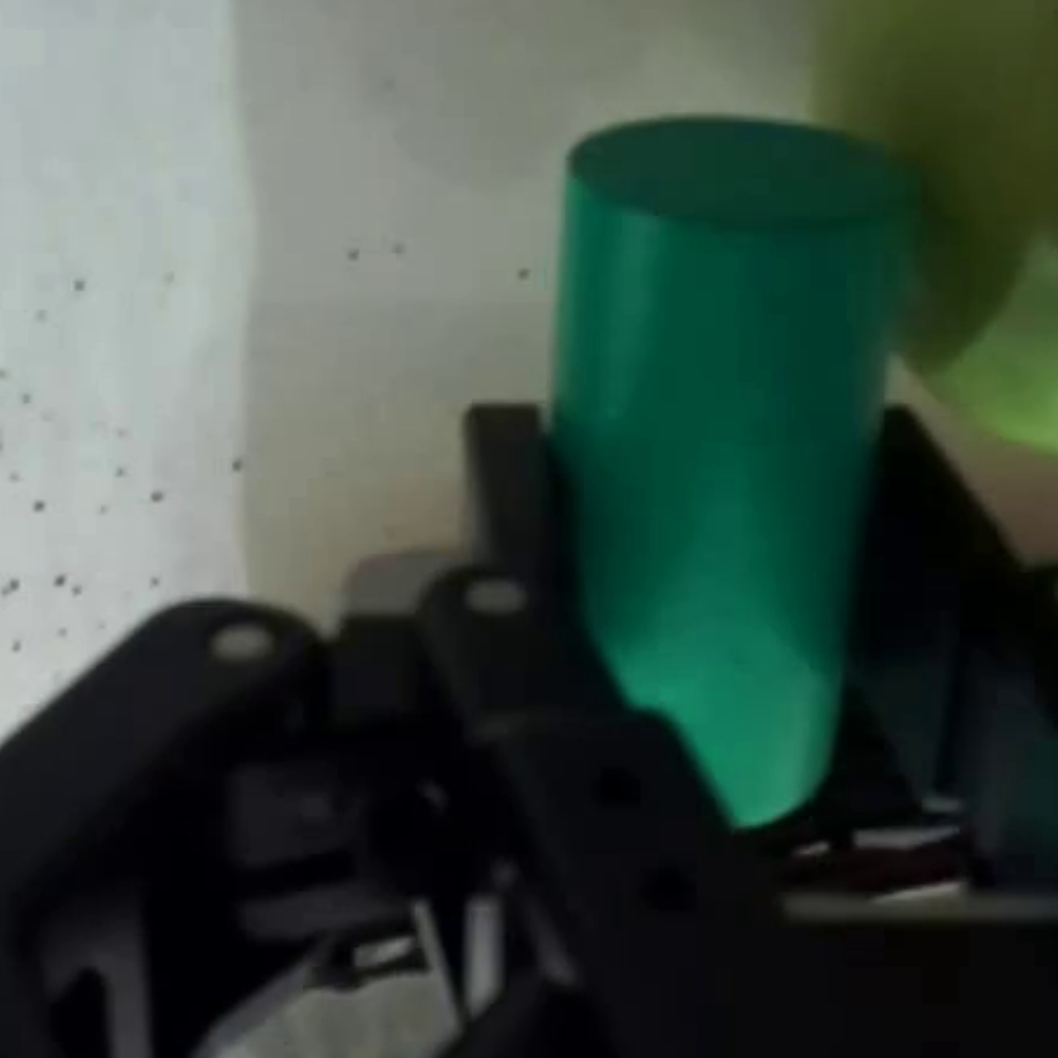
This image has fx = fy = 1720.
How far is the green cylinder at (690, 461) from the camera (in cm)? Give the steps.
True size: about 2.8 cm
Edge pixels: (549, 439), (866, 490)
Size in pixels = sqrt((866 - 549)^2 + (490 - 439)^2) = 321 px
Depth = focal length * true size / size in pixels = 1720 * 2.8 / 321 = 15.0 cm
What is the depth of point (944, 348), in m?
0.170
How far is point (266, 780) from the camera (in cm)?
11.3
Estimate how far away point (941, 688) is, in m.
0.137
